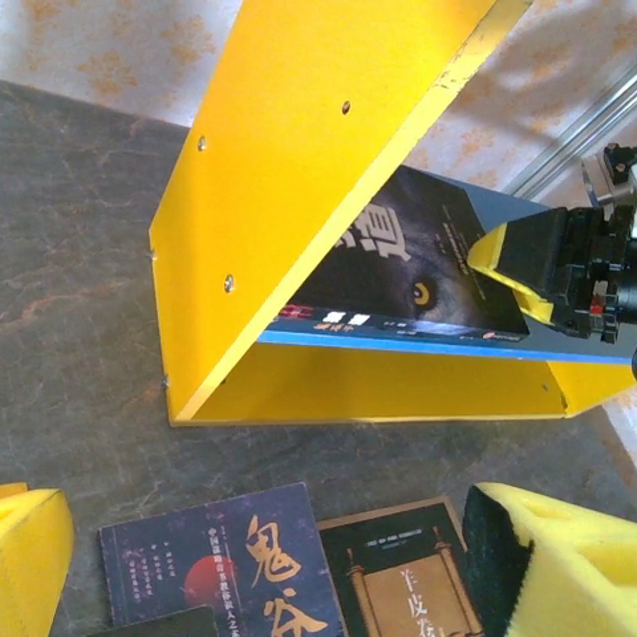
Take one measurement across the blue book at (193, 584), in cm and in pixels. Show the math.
Actual size ≈ 14.6 cm
Edges: (111, 601), (324, 558)
Apparent size = √((324 − 111)² + (601 − 558)²) = 217 px
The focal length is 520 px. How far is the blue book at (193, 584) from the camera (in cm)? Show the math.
Depth = focal length × actual size ÷ apparent size = 520 × 14.6 ÷ 217 = 35.0 cm
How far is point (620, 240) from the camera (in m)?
0.314
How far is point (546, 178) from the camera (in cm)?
79.2
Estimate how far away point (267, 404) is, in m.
0.440
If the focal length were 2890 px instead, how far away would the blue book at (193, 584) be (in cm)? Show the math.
Depth = focal length × actual size ÷ apparent size = 2890 × 14.6 ÷ 217 = 194.4 cm
